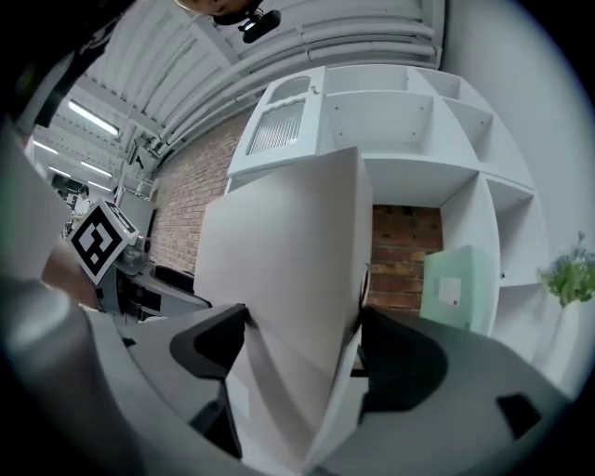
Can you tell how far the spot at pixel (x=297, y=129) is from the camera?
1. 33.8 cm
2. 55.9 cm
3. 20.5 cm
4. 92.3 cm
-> 1
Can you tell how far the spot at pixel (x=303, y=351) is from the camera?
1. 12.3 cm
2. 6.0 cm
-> 2
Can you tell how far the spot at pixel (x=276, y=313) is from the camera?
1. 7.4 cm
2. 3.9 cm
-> 1
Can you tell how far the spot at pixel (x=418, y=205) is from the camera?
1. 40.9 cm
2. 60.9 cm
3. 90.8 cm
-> 1
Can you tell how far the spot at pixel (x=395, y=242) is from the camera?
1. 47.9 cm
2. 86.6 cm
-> 1
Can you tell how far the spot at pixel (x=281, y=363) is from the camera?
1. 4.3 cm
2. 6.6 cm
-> 2
